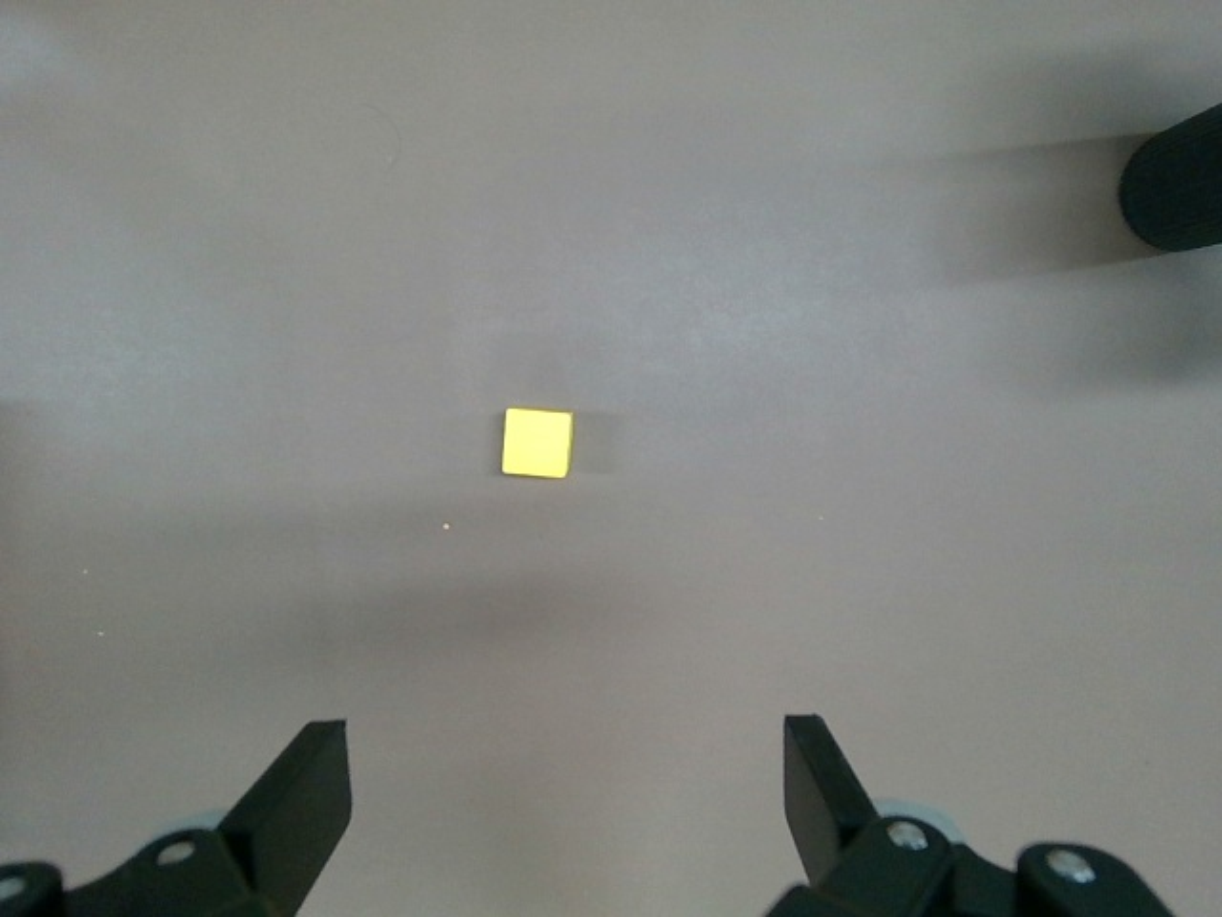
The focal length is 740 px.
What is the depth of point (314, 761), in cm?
13.4
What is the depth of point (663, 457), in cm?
60.9
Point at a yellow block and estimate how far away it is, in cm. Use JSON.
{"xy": [537, 434], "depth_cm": 54.5}
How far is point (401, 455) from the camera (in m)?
0.61
